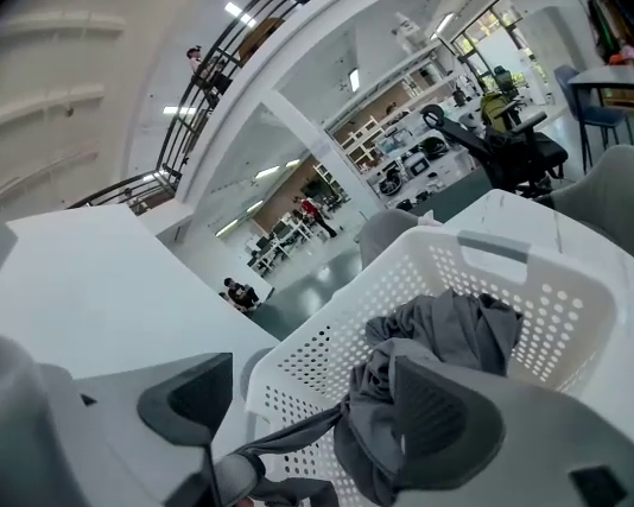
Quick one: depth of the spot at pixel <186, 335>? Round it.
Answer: ~91 cm
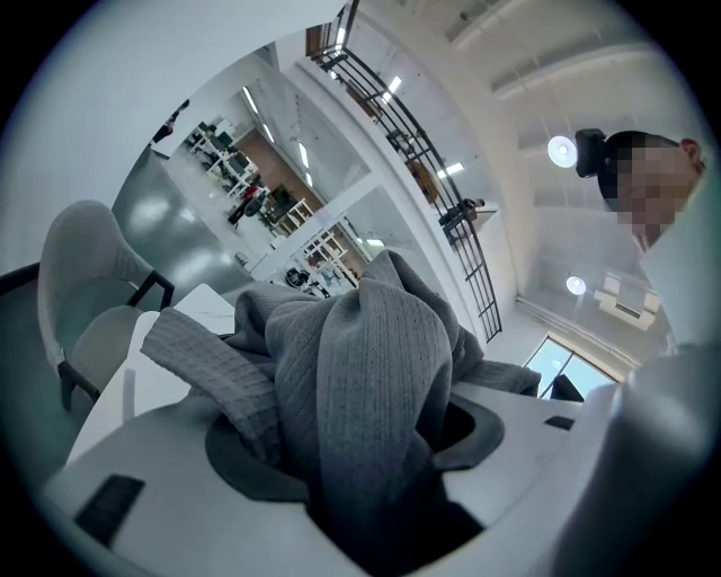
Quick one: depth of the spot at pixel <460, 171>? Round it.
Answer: ~417 cm
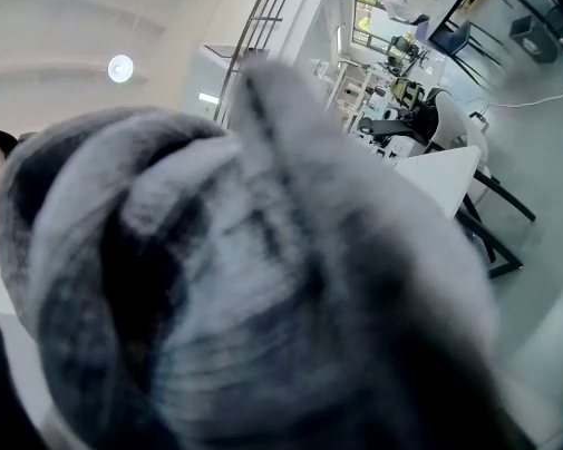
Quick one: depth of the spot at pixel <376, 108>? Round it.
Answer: ~256 cm
